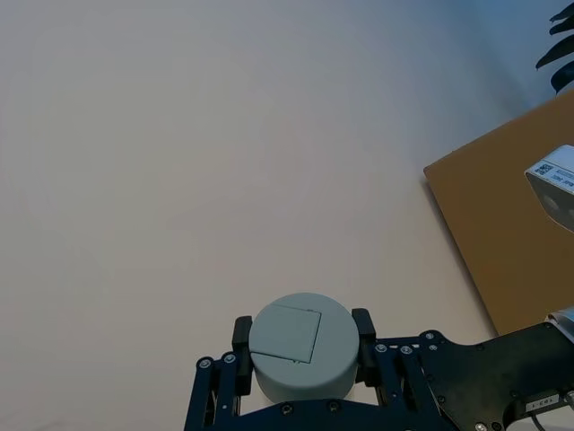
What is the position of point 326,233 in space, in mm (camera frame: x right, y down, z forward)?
(69, 43, 640)

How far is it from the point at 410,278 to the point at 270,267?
0.333 m

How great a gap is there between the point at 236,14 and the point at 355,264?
0.518m

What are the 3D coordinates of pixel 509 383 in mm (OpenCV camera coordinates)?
(145, 113, 229)

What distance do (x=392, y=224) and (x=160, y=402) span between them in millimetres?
536

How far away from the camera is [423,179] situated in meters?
0.866

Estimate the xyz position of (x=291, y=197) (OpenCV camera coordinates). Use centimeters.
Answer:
(0.6, -2.1, 61.6)

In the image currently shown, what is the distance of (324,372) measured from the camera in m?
0.163

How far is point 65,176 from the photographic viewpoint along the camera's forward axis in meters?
0.428

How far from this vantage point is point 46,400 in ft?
1.164

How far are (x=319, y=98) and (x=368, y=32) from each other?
0.340m

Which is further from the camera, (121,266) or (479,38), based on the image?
(479,38)

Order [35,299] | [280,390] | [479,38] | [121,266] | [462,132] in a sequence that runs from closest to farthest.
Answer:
[280,390], [35,299], [121,266], [462,132], [479,38]

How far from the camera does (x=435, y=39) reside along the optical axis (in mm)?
1168

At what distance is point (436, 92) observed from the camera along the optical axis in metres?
1.039

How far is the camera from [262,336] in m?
0.175

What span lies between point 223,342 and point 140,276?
0.463 feet

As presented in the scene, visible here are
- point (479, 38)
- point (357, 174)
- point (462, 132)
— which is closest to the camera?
point (357, 174)

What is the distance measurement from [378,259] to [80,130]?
0.545 m

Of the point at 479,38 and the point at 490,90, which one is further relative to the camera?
the point at 479,38

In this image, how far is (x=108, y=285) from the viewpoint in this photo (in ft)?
1.383

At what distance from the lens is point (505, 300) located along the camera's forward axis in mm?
756

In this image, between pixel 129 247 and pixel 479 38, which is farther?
pixel 479 38
